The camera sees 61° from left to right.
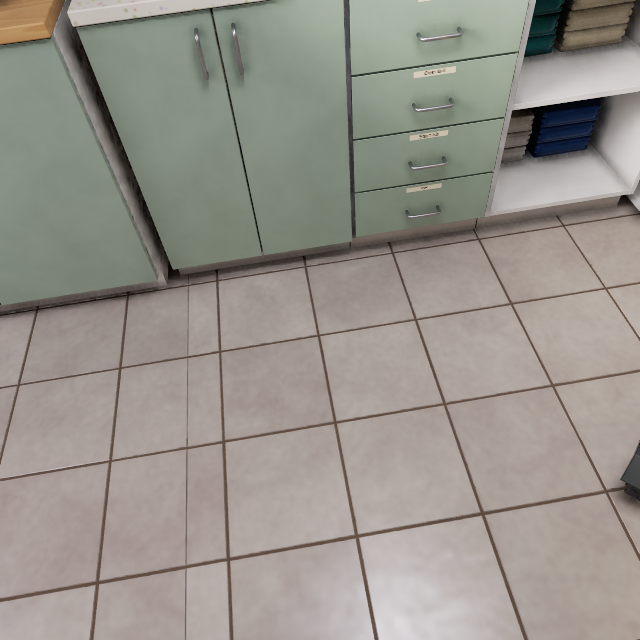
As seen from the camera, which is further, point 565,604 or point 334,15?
point 334,15

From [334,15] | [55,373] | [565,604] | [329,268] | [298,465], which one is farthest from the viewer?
[329,268]

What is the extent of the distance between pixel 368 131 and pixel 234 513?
1.061 metres

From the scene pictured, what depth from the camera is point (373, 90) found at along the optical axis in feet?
4.568

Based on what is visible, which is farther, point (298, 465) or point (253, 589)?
point (298, 465)

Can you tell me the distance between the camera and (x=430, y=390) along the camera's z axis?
59.41 inches

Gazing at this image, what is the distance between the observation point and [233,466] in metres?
1.407

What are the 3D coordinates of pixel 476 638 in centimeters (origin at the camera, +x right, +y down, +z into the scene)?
(32.6, 66.3, 112.5)

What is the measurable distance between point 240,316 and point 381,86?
31.40 inches

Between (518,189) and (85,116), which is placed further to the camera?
(518,189)

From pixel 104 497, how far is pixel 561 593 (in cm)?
110.1

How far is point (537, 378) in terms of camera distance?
150.8cm

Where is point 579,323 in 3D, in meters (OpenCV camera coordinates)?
(0.777, 0.010, 1.618)

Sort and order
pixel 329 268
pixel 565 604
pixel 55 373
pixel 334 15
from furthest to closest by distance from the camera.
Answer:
pixel 329 268, pixel 55 373, pixel 334 15, pixel 565 604

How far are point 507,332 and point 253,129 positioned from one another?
36.72 inches

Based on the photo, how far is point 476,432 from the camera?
1419 mm

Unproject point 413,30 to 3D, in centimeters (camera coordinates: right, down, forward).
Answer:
(22.4, -69.2, 129.2)

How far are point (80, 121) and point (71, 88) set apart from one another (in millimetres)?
81

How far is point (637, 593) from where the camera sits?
1.156 meters

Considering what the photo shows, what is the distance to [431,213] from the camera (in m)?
1.695

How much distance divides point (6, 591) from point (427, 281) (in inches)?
55.71

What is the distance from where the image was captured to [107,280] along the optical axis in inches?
66.74

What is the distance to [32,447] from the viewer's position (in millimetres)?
1486
